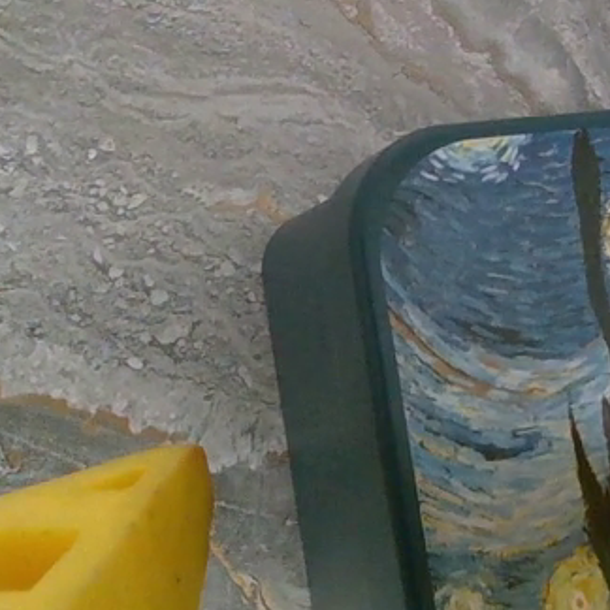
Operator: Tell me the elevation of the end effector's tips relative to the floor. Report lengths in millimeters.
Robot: 66 mm
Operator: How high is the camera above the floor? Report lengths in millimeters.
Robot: 156 mm
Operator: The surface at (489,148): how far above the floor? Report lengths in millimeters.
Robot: 75 mm
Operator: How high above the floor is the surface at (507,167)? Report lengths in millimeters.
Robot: 75 mm
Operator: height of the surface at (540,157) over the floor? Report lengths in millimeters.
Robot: 75 mm
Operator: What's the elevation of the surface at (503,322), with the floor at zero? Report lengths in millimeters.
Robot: 74 mm
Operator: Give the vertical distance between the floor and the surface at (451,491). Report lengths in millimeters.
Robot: 73 mm
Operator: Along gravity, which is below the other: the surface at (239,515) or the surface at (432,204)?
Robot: the surface at (239,515)
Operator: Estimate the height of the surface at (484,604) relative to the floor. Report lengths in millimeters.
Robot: 74 mm
